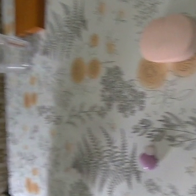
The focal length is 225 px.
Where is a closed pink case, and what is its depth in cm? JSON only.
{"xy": [169, 37], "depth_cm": 20.1}
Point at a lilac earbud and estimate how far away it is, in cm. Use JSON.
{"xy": [148, 160], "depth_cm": 24.7}
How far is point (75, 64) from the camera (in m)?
0.360
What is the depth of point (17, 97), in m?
0.555
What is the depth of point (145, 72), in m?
0.256
